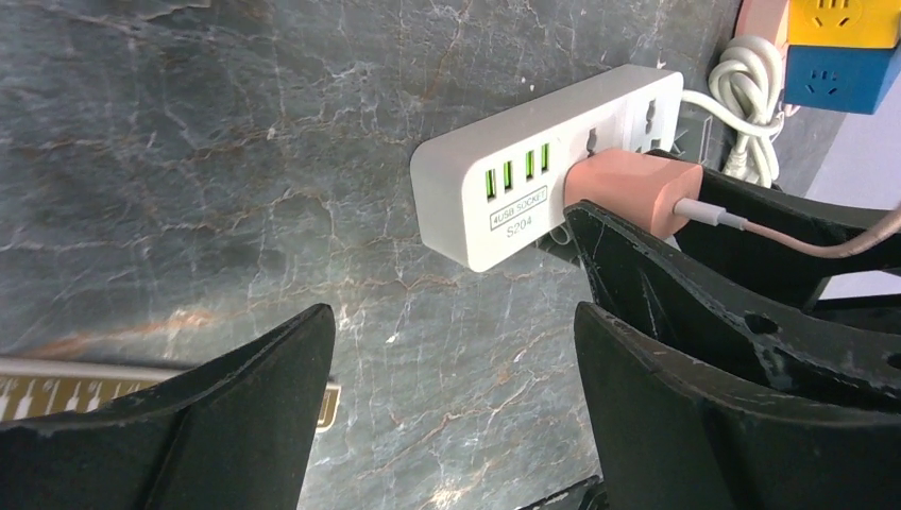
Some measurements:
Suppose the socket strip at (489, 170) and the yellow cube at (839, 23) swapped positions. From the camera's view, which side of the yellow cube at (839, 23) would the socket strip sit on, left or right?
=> right
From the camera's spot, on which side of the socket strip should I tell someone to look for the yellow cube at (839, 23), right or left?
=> right
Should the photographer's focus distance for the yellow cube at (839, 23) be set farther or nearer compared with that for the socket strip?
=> farther
